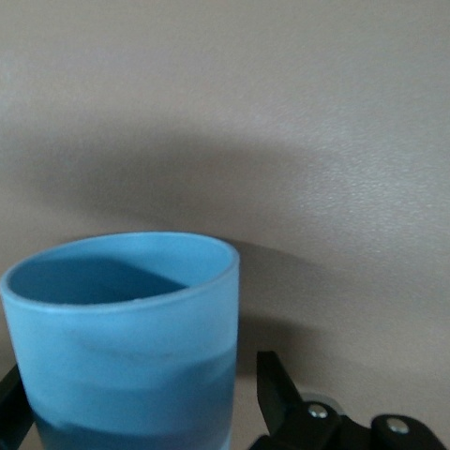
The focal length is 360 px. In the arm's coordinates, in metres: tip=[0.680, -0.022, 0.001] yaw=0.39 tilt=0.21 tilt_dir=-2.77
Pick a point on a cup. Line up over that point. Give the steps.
Cup: at (127, 348)
Going straight down, the gripper lands at: (152, 356)
Offset right in the picture ≈ 0.010 m (measured parallel to the ground, though from here the point appears left of the landing spot)
Offset up in the picture ≈ 0.035 m
Picture right, in the arm's axes = (cos(yaw), sin(yaw)) = (cos(0.39), sin(0.39)) = (0.925, 0.380)
Picture up, in the arm's axes = (-sin(yaw), cos(yaw)) = (-0.380, 0.925)
Move = offset right * picture right + offset up * picture up = 0.010 * (0.925, 0.380) + 0.035 * (-0.380, 0.925) = (-0.004, 0.036) m
Target = tip + move = (0.680, -0.022) + (-0.004, 0.036) = (0.676, 0.014) m
Length of the move = sqrt((-0.004)^2 + 0.036^2) = 0.036 m
Already lined up (within 0.02 m)? 0.036 >= 0.02, so no
